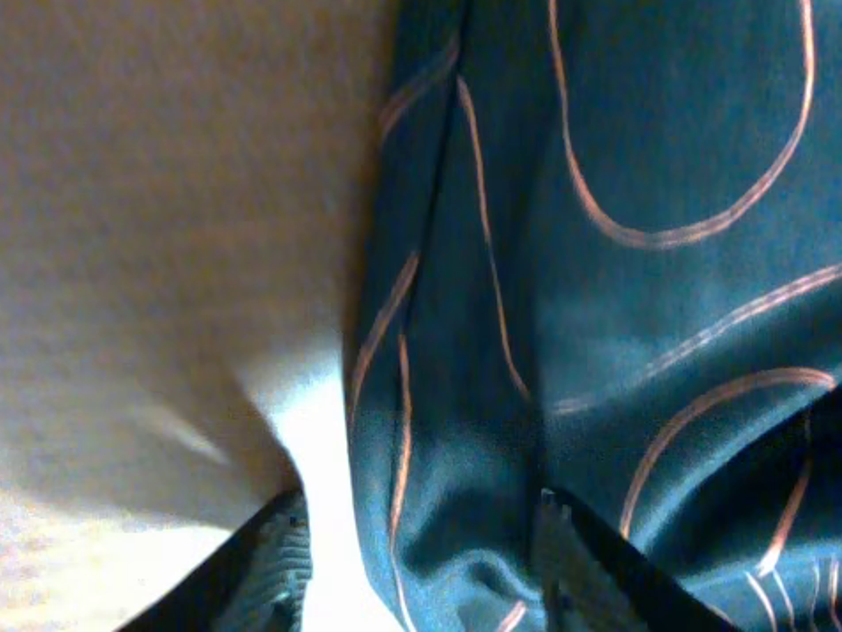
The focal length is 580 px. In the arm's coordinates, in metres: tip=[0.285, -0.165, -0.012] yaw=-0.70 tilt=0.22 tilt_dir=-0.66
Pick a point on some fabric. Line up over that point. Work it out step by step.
Fabric: pixel (671, 337)
Where the gripper would land: (416, 517)
Gap right in the image ≈ 0.038 m
Gap up in the image ≈ 0.032 m
Image right, in the arm's axes = (cos(yaw), sin(yaw)) = (cos(-0.70), sin(-0.70)) = (0.765, -0.644)
Image up, in the arm's axes = (-sin(yaw), cos(yaw)) = (0.644, 0.765)
Move = gap right × image right + gap up × image up = 0.038 × (0.765, -0.644) + 0.032 × (0.644, 0.765) = (0.050, 0.000) m
Target = tip + move = (0.285, -0.165) + (0.050, 0.000) = (0.335, -0.165) m
Distance to move = √(0.050² + 0.000²) = 0.050 m
Lined up to begin with (within 0.02 m)? 0.050 ≥ 0.02, so no
